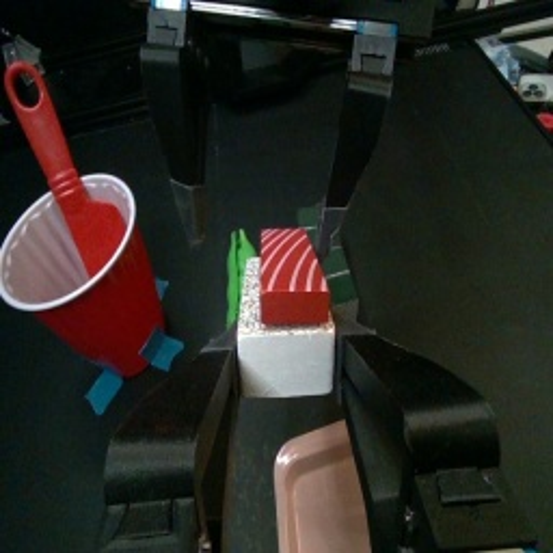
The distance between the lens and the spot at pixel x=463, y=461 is 7.2 cm.
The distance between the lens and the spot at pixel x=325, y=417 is 27.7 cm.
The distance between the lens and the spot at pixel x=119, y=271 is 24.1 cm.
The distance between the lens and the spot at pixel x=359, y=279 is 33.9 cm.
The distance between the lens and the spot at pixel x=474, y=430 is 7.2 cm.
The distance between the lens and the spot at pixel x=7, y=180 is 49.8 cm.
